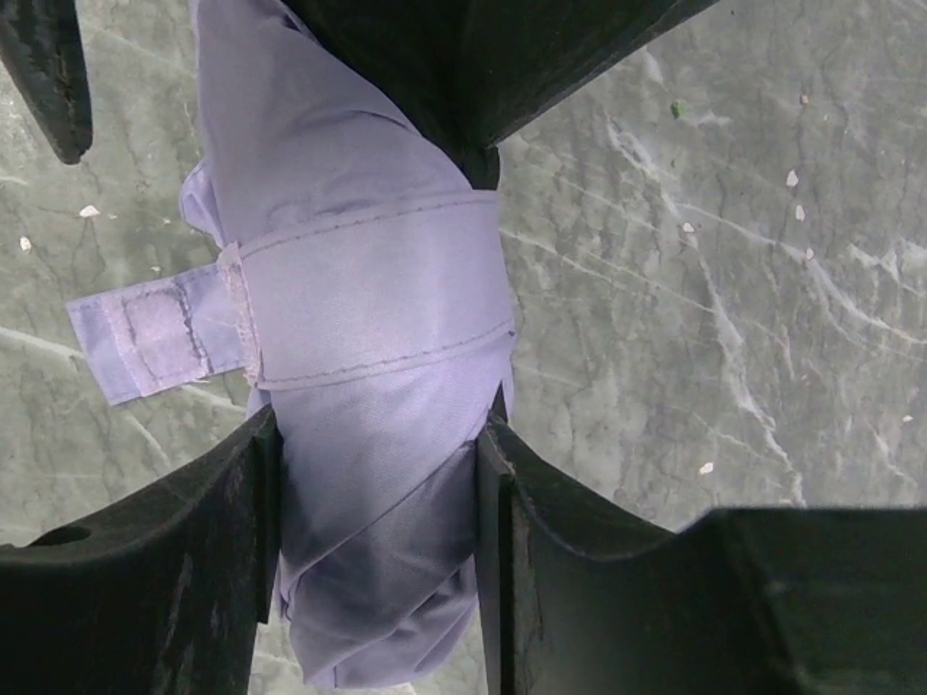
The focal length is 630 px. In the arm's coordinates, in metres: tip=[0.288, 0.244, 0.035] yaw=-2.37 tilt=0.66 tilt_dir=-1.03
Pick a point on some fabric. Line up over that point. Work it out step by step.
Fabric: at (349, 303)
Spot straight below the gripper: (381, 423)
Gap right in the image ≈ -0.008 m
Gap up in the image ≈ 0.033 m
Image right, in the arm's axes = (cos(yaw), sin(yaw)) = (cos(-2.37), sin(-2.37)) = (-0.717, -0.697)
Image up, in the arm's axes = (-sin(yaw), cos(yaw)) = (0.697, -0.717)
Move = gap right * image right + gap up * image up = -0.008 * (-0.717, -0.697) + 0.033 * (0.697, -0.717) = (0.029, -0.018) m
Target = tip + move = (0.288, 0.244) + (0.029, -0.018) = (0.317, 0.226) m
Distance to move = sqrt(0.029^2 + (-0.018)^2) = 0.034 m
Lined up already (within 0.02 m)? 0.034 >= 0.02, so no
